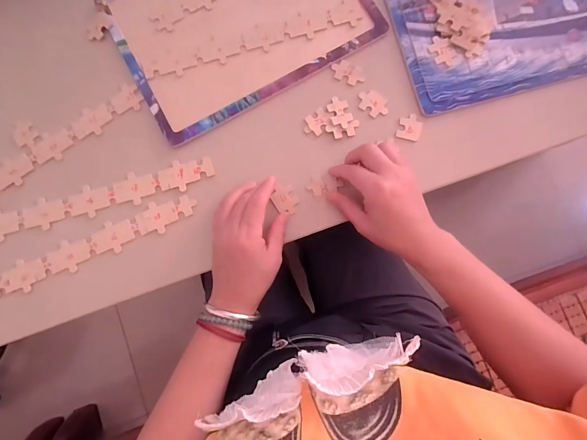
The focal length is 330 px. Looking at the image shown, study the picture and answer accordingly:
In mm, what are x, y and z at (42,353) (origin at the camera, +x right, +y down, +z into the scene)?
(-748, 400, 971)

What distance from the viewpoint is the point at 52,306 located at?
0.371 metres

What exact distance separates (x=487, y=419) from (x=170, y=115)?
0.400m

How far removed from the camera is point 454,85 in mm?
376

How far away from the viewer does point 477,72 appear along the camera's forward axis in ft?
1.237

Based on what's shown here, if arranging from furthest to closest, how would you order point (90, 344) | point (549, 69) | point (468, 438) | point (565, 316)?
point (90, 344) > point (565, 316) > point (549, 69) > point (468, 438)

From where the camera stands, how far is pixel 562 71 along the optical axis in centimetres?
37.3

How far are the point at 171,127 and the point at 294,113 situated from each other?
145 mm

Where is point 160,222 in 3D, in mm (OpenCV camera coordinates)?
(-153, 3, 375)

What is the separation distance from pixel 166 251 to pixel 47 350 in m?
0.921

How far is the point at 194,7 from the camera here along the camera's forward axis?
39.9cm

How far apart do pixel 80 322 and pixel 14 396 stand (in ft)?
0.810

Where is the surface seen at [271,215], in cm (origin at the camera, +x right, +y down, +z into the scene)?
(-2.4, -0.5, 36.8)

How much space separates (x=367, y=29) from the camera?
1.277 ft

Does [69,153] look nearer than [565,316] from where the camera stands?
Yes

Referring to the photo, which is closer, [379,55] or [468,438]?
[468,438]

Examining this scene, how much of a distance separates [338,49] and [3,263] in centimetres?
46.4

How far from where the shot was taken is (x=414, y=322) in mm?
394

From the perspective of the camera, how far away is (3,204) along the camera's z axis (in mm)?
387

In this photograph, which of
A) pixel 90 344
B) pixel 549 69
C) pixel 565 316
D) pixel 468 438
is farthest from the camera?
pixel 90 344

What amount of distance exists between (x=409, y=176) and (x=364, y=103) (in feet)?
0.374

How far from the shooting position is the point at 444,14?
0.379 metres
